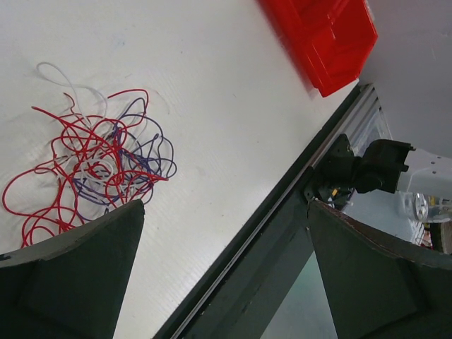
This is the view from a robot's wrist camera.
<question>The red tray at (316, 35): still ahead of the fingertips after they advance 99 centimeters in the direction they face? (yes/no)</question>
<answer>No.</answer>
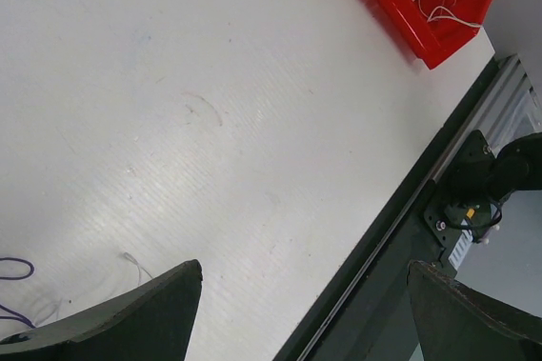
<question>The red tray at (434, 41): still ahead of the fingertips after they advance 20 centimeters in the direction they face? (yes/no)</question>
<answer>Yes.</answer>
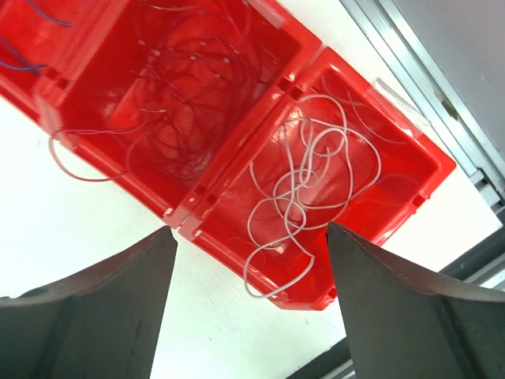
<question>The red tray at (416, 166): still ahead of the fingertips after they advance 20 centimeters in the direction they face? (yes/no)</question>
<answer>No.</answer>
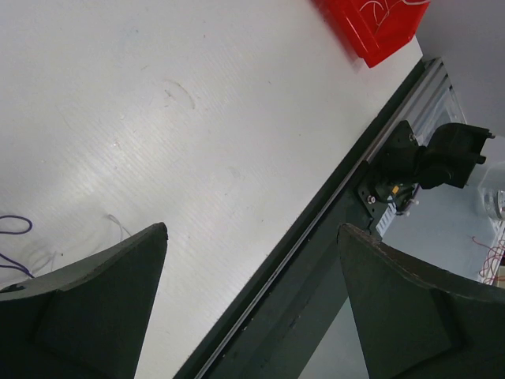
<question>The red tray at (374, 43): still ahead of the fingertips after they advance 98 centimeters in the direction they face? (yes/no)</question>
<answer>No.</answer>
